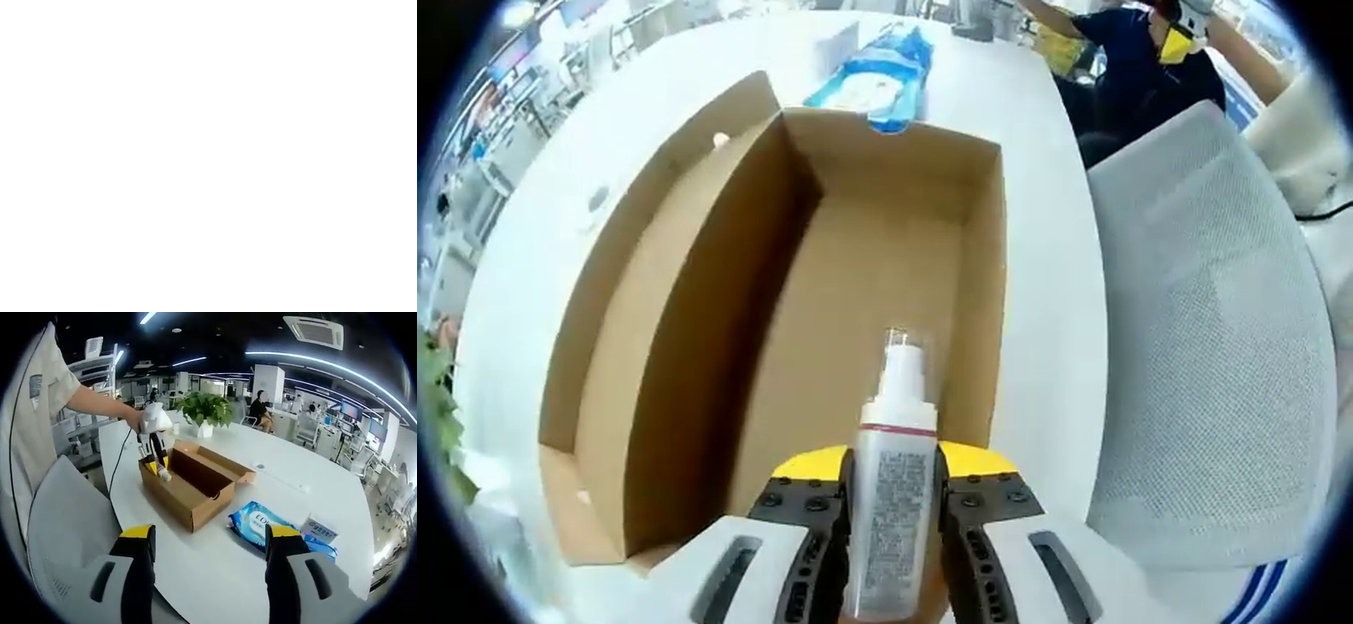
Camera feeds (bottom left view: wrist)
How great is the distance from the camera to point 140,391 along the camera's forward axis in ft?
17.25

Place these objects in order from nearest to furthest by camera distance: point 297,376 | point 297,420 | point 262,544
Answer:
point 262,544 → point 297,420 → point 297,376

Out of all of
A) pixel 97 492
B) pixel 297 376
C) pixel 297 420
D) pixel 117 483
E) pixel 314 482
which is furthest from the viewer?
pixel 297 376

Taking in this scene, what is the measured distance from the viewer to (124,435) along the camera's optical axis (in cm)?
93.9

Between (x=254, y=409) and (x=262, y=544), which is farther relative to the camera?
(x=254, y=409)

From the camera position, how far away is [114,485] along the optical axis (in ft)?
1.48

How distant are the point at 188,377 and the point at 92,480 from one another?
19.516ft

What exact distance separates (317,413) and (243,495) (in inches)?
230.26

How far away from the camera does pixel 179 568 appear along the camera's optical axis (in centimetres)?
23.6

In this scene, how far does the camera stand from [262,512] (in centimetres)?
34.7

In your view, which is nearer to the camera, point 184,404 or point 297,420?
point 184,404

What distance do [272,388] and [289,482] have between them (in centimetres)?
547.0

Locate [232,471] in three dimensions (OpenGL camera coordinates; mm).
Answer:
(94, -14, -548)

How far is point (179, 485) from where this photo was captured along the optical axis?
0.48 metres

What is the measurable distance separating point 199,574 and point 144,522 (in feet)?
0.67

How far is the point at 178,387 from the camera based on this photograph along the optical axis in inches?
219.44

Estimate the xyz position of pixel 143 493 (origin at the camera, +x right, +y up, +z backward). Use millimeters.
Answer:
(-222, -87, -431)

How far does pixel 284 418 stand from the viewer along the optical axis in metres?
2.67

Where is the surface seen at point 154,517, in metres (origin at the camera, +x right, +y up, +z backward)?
(-0.153, -0.139, -0.355)

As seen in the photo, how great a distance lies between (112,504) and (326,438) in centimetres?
329.6

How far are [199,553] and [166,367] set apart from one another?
291.52 inches

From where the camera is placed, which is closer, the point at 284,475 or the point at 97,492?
the point at 97,492

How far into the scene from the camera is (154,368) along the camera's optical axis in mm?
5027
